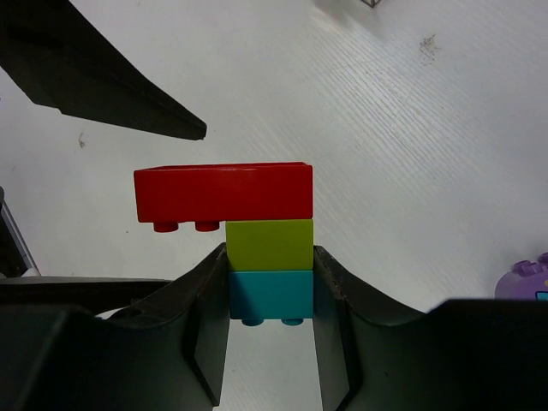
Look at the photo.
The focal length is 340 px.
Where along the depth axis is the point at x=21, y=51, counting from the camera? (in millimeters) 110 millimeters
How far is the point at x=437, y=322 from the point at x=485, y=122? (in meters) 0.248 meters
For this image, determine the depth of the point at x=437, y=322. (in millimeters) 37 millimeters
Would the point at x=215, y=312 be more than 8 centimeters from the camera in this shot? Yes
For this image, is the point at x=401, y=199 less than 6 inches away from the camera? No
